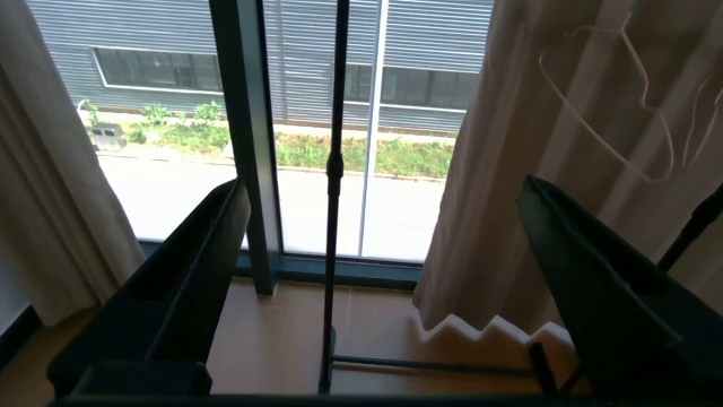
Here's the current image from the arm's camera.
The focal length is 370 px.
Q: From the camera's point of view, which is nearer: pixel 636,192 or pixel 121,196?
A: Pretty sure it's pixel 636,192.
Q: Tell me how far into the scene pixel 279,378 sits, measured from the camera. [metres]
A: 1.22 metres or so.
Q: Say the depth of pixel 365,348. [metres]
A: 1.32 metres or so.
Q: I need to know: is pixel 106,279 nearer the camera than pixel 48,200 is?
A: No.
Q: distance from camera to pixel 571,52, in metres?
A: I'd say 0.77 metres.
